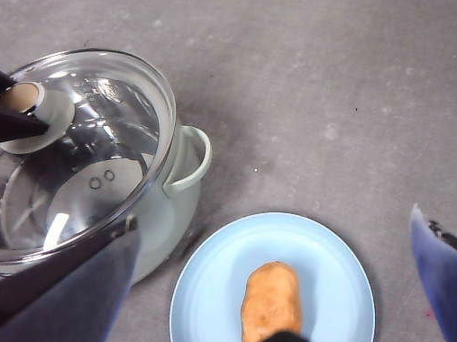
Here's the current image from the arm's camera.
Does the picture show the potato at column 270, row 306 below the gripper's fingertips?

Yes.

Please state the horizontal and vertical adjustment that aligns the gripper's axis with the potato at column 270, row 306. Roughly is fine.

The sideways and vertical offset from the gripper's axis to the potato at column 270, row 306 is 1 centimeter left and 19 centimeters down.

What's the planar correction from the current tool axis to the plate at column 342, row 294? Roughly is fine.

7 centimeters right and 22 centimeters down should do it.

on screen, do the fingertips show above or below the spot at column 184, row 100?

In the image, the fingertips are below the spot at column 184, row 100.

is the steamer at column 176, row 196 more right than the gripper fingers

No

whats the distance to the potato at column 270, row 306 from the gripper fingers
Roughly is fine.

Looks like 26 centimeters.

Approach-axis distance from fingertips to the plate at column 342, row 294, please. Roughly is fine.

22 centimeters from the fingertips.

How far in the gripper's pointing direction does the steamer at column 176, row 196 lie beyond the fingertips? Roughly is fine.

24 centimeters ahead.

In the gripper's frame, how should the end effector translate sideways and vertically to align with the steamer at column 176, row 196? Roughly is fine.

To line the gripper up with the steamer at column 176, row 196 in its own frame, it should move 10 centimeters left and 12 centimeters down.

